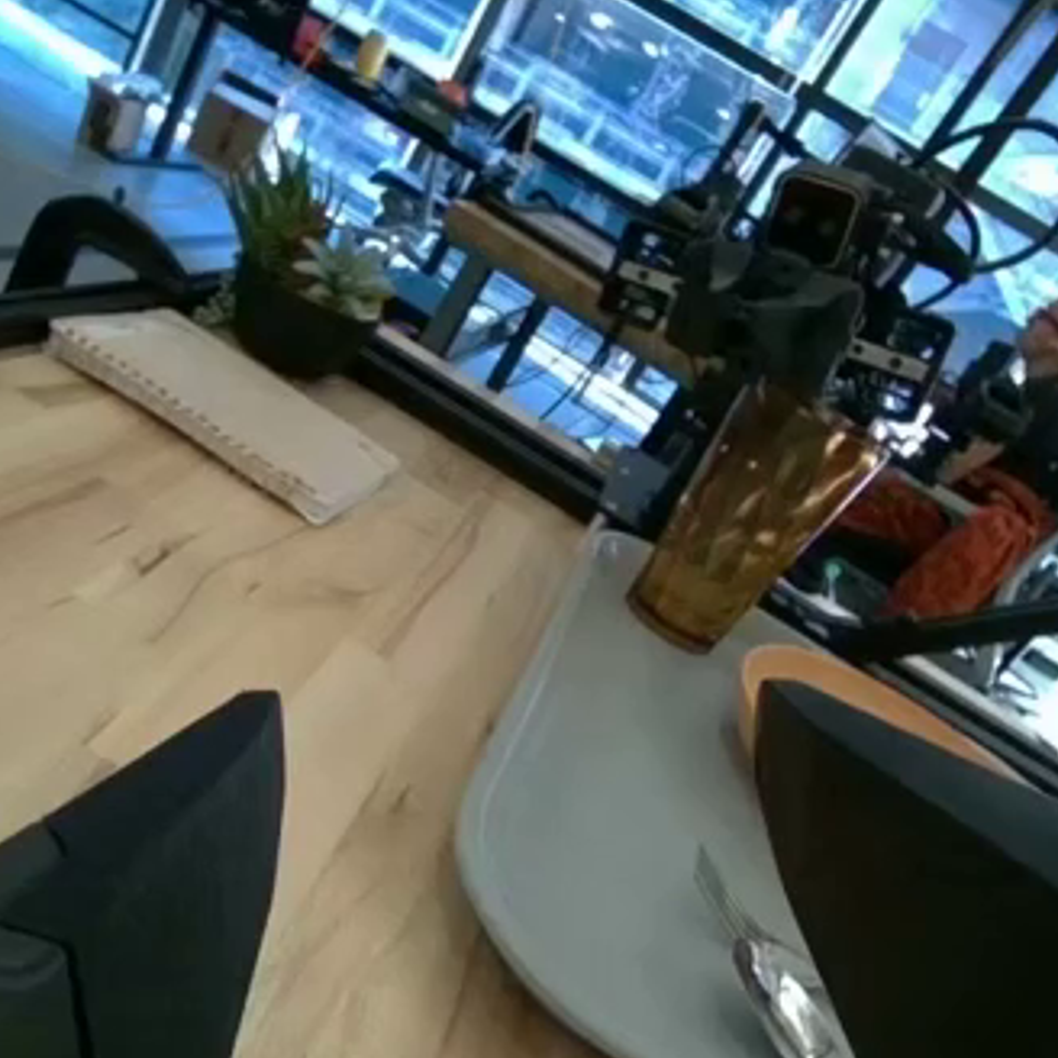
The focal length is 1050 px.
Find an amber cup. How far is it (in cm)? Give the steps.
Pixel: (791, 459)
Edge pixels: (686, 646), (821, 411)
Size in the image = √((821 − 686)² + (646 − 411)²) = 271 px
Physical size ≈ 16.4 cm
Distance from the camera = focal length × physical size ÷ size in the image = 1050 × 16.4 ÷ 271 = 63.5 cm
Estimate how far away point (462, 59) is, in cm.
454.8
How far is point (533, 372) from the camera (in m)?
3.481
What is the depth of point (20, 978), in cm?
5.3
